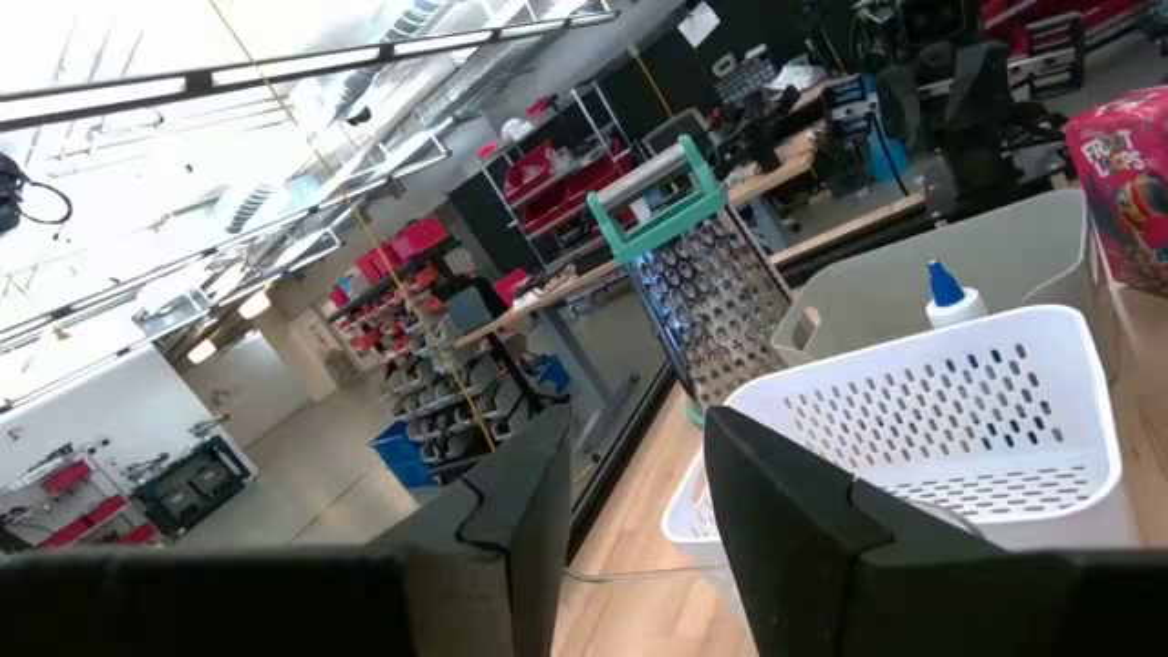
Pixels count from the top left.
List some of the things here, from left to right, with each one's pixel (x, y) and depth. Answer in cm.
- red storage bin: [79, 471]; 432.0 cm
- red storage bin: [106, 508]; 437.9 cm
- blue storage bin: [393, 446]; 385.1 cm
- blue storage bin: [417, 473]; 382.8 cm
- red storage bin: [429, 232]; 306.4 cm
- red storage bin: [508, 285]; 295.6 cm
- red storage bin: [535, 168]; 482.2 cm
- red storage bin: [544, 210]; 486.5 cm
- blue storage bin: [552, 369]; 364.1 cm
- metal shelving rack: [570, 236]; 486.8 cm
- red storage bin: [599, 174]; 472.3 cm
- wooden desk: [667, 615]; 37.7 cm
- box grater: [714, 302]; 53.6 cm
- wooden desk: [796, 154]; 208.3 cm
- white glue bottle: [951, 303]; 32.2 cm
- white plastic basket: [1004, 422]; 31.6 cm
- gray plastic bin: [1041, 249]; 43.0 cm
- pink snack bag: [1117, 148]; 35.4 cm

